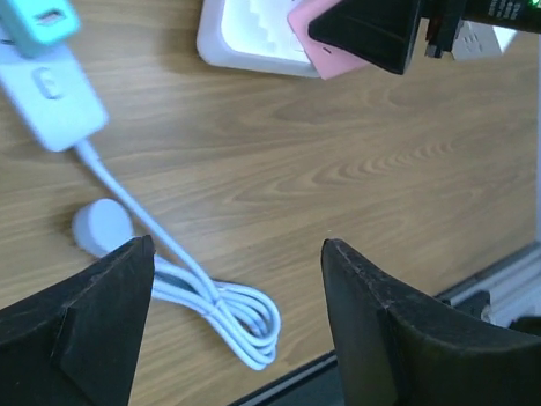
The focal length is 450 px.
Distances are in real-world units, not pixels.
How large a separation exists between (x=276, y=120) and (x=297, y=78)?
4.6 centimetres

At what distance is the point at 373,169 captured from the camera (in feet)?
1.614

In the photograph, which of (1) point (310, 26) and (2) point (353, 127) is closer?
(1) point (310, 26)

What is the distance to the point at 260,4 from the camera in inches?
12.77

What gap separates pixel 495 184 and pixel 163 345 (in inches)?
20.68

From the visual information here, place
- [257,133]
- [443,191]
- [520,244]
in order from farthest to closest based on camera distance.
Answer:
[520,244]
[443,191]
[257,133]

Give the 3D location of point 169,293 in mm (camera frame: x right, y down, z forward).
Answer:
(-71, 63, 317)

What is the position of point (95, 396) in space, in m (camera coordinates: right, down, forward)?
(-0.036, 0.040, 0.092)

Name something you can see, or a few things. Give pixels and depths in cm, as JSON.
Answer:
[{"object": "teal plug", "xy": [34, 4], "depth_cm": 21.3}, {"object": "pale blue power strip", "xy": [56, 97], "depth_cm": 26.4}]

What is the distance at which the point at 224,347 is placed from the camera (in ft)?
1.300

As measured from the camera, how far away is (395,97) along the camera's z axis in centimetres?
50.1

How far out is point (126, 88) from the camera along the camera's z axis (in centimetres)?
31.8

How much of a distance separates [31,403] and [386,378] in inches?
2.23

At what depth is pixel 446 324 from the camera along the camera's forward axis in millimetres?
79

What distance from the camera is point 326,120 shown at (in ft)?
1.446

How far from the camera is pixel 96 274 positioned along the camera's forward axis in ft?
0.350

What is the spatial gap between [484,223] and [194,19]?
0.505 meters

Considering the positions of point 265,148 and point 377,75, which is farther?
point 377,75
